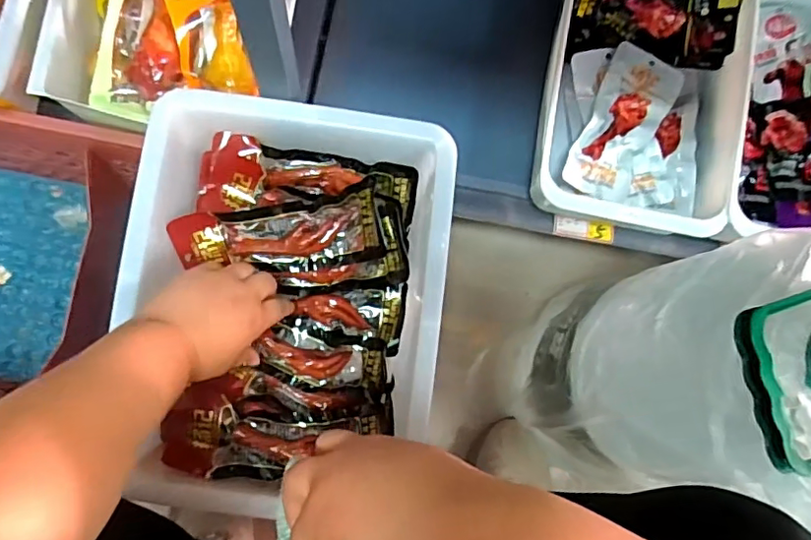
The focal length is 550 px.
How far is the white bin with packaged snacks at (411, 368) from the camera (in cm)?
52.7
